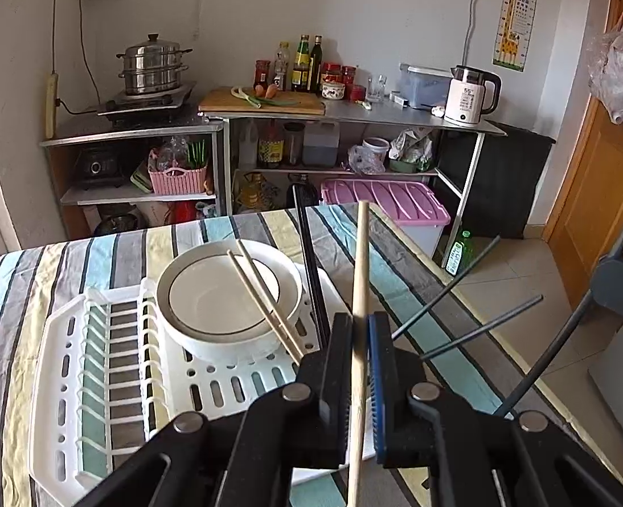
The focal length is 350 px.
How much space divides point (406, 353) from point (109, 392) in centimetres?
34.6

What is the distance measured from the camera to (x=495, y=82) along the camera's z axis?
1.11 m

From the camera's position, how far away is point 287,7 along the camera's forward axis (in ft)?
4.08

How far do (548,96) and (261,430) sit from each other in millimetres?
2201

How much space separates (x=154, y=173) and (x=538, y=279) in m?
1.88

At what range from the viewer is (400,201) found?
58.54 inches

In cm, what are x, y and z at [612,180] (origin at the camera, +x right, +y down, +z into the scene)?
(140.1, -32.7, 116.8)

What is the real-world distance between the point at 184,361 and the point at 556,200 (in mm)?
2205

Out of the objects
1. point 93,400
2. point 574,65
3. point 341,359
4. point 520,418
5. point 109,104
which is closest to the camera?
point 520,418

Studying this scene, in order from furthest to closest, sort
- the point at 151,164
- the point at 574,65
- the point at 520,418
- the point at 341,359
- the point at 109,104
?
the point at 574,65, the point at 151,164, the point at 109,104, the point at 341,359, the point at 520,418

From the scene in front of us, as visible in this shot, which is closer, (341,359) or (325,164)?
(341,359)

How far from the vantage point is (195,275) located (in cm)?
37.2

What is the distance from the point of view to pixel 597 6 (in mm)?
1019

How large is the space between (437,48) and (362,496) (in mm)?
1751

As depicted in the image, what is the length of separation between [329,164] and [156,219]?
82.6 centimetres

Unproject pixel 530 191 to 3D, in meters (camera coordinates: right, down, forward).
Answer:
(1.263, -0.351, 1.726)

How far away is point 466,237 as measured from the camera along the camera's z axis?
148.0 cm

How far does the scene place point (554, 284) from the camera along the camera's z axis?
5.078 feet

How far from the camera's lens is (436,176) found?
166.8cm

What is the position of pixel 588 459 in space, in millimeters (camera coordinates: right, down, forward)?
(53, 44, 45)

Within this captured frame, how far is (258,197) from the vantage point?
1.51m

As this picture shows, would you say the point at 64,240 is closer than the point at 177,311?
No
